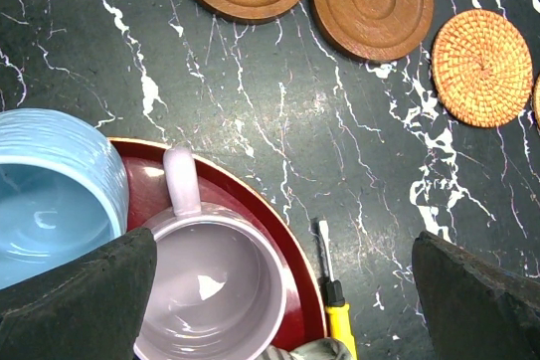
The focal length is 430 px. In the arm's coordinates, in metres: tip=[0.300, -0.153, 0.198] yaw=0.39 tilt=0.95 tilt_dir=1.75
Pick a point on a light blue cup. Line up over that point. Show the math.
Light blue cup: pixel (17, 205)
Where the gripper would land: (237, 223)
Offset right in the image ~ -0.129 m
Offset up in the image ~ 0.010 m
Image right, in the arm's axes = (cos(yaw), sin(yaw)) = (cos(0.39), sin(0.39)) = (0.925, 0.380)
Image up, in the arm's axes = (-sin(yaw), cos(yaw)) = (-0.380, 0.925)
Move = offset right * image right + offset up * image up = -0.129 * (0.925, 0.380) + 0.010 * (-0.380, 0.925) = (-0.123, -0.040) m
New position = tip + move = (0.300, -0.153) + (-0.123, -0.040) = (0.177, -0.193) m
Distance to move = sqrt((-0.123)**2 + (-0.040)**2) = 0.129 m
Lined up before the move (within 0.02 m)? 0.129 >= 0.02, so no
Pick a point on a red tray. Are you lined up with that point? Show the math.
Red tray: pixel (225, 190)
Where the gripper would land: (237, 223)
Offset right in the image ~ 0.003 m
Offset up in the image ~ 0.021 m
Image right, in the arm's axes = (cos(yaw), sin(yaw)) = (cos(0.39), sin(0.39)) = (0.925, 0.380)
Image up, in the arm's axes = (-sin(yaw), cos(yaw)) = (-0.380, 0.925)
Move = offset right * image right + offset up * image up = 0.003 * (0.925, 0.380) + 0.021 * (-0.380, 0.925) = (-0.005, 0.021) m
New position = tip + move = (0.300, -0.153) + (-0.005, 0.021) = (0.295, -0.132) m
Distance to move = sqrt((-0.005)**2 + 0.021**2) = 0.022 m
Lined up (within 0.02 m)? 0.022 >= 0.02, so no
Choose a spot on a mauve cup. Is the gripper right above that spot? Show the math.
Mauve cup: pixel (217, 303)
Where the gripper would land: (237, 223)
Offset right in the image ~ -0.005 m
Offset up in the image ~ -0.053 m
Image right, in the arm's axes = (cos(yaw), sin(yaw)) = (cos(0.39), sin(0.39)) = (0.925, 0.380)
Image up, in the arm's axes = (-sin(yaw), cos(yaw)) = (-0.380, 0.925)
Move = offset right * image right + offset up * image up = -0.005 * (0.925, 0.380) + (-0.053) * (-0.380, 0.925) = (0.016, -0.051) m
New position = tip + move = (0.300, -0.153) + (0.016, -0.051) = (0.316, -0.204) m
Distance to move = sqrt(0.016**2 + (-0.051)**2) = 0.053 m
Lined up (within 0.02 m)? 0.053 >= 0.02, so no
